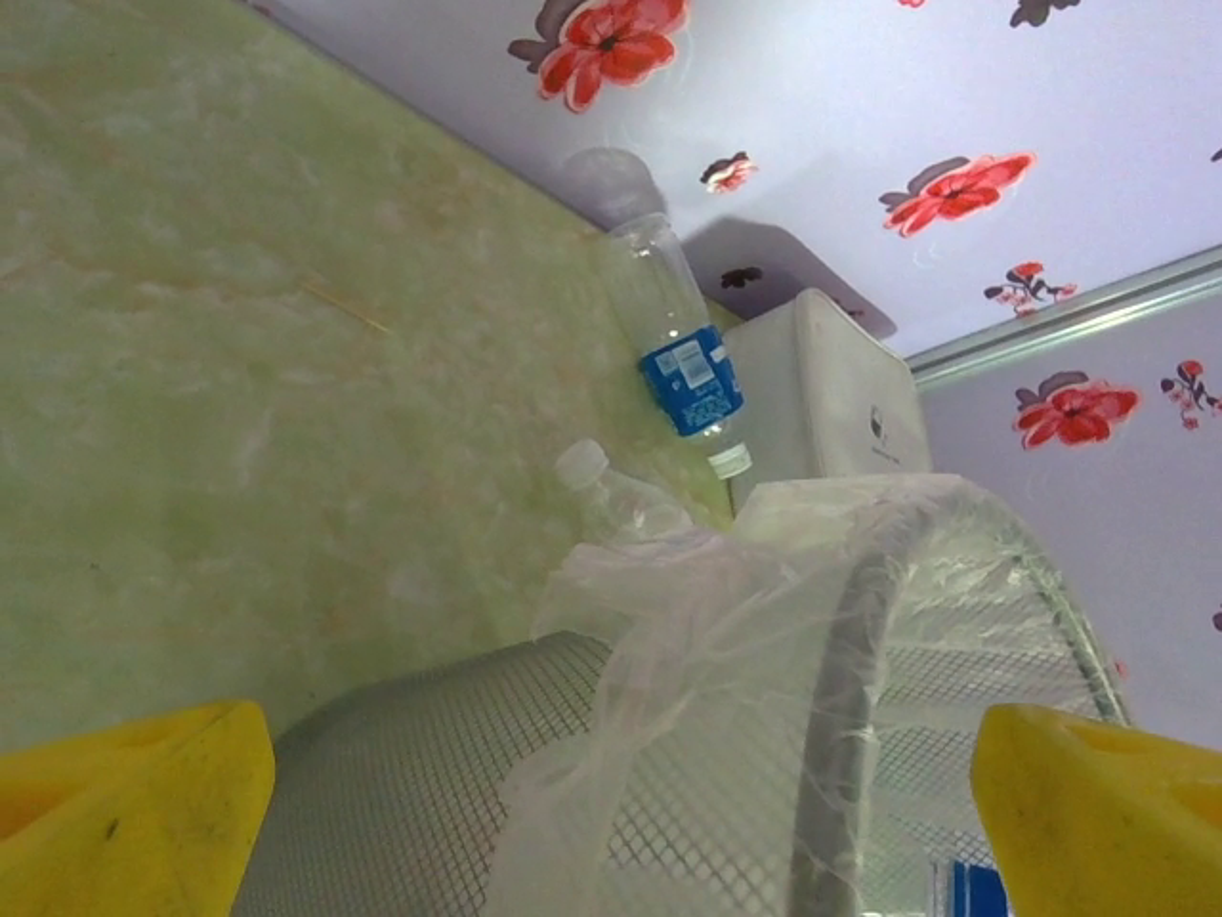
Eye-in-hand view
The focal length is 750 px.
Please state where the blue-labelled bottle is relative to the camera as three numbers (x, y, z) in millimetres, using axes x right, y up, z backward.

(55, 70, -560)

